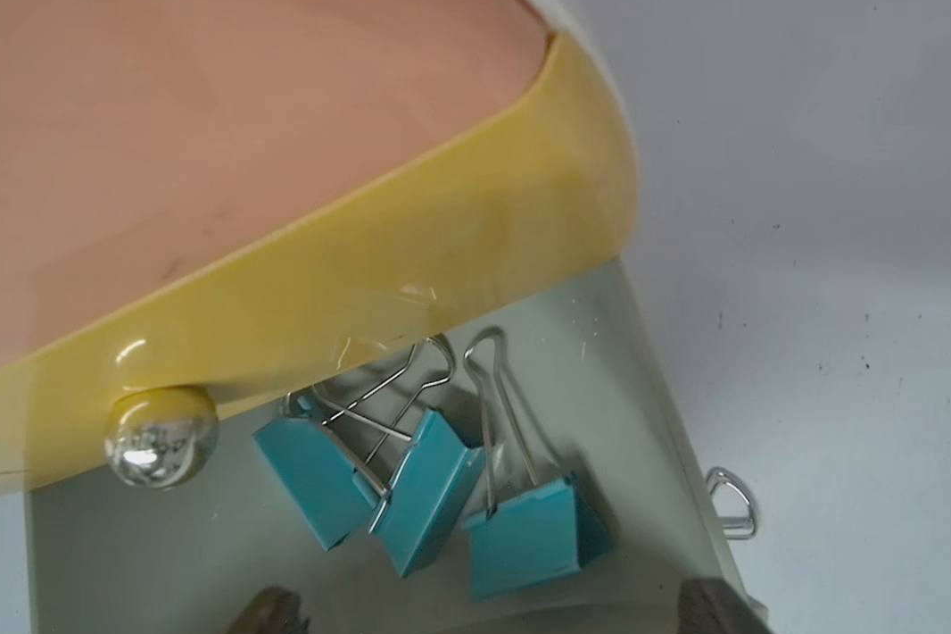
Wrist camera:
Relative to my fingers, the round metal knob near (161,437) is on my left.
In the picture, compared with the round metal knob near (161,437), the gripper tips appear lower.
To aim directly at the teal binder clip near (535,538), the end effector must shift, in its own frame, down.
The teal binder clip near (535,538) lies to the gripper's right.
